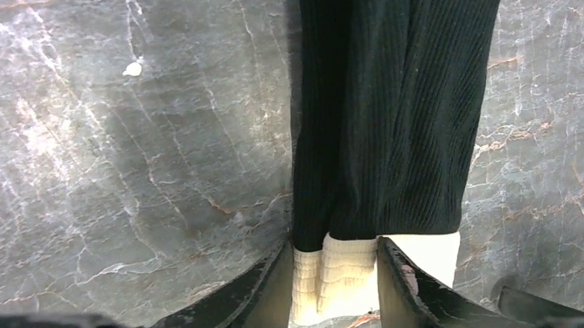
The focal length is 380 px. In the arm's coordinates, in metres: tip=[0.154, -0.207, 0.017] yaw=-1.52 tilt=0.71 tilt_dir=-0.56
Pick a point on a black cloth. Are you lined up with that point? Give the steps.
Black cloth: pixel (395, 41)
Spot straight below the gripper: (333, 246)
Offset right in the image ~ 0.020 m
Offset up in the image ~ 0.075 m
Image right, in the arm's axes = (cos(yaw), sin(yaw)) = (cos(-1.52), sin(-1.52)) = (0.051, -0.999)
Image up, in the arm's axes = (-sin(yaw), cos(yaw)) = (0.999, 0.051)
Move = offset right * image right + offset up * image up = 0.020 * (0.051, -0.999) + 0.075 * (0.999, 0.051) = (0.076, -0.016) m
Target = tip + move = (0.154, -0.207) + (0.076, -0.016) = (0.230, -0.223) m
Distance to move = sqrt(0.076**2 + (-0.016)**2) = 0.078 m
Lined up (within 0.02 m)? 0.078 >= 0.02, so no
